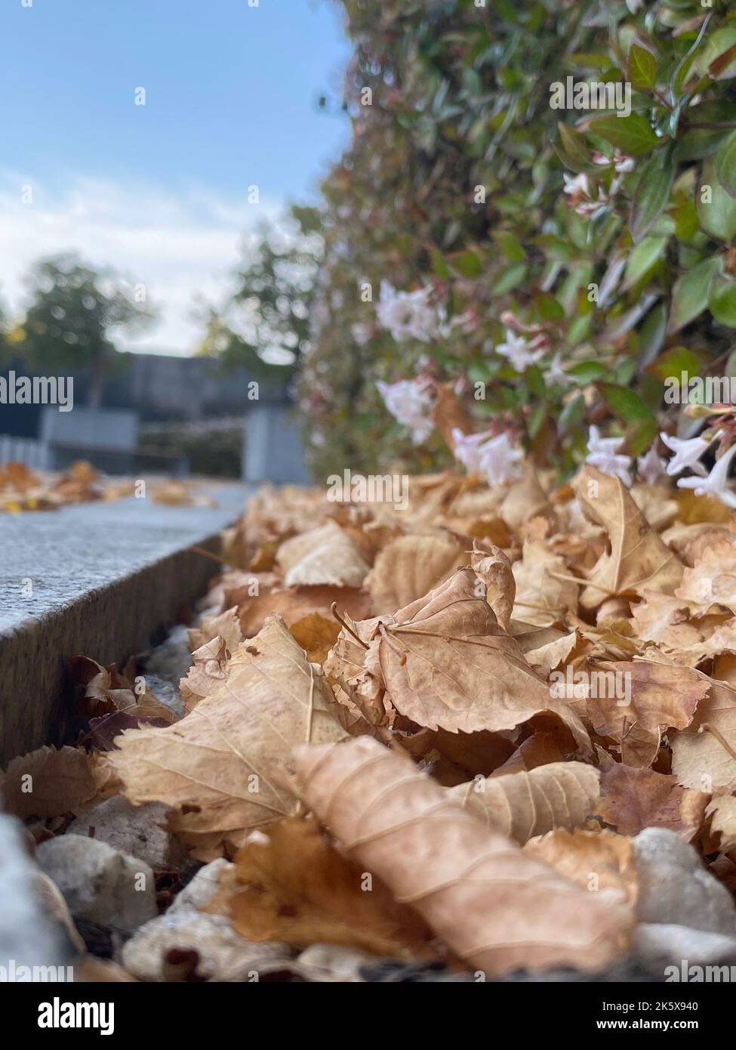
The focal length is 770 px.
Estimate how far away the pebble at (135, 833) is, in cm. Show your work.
Edge pixels: (82, 813), (189, 860)
True size ≈ 3.1 cm
Size in pixels = √((189 - 82)² + (860 - 813)²) = 117 px
Distance = focal length × true size / size in pixels = 770 × 3.1 / 117 = 20.4 cm
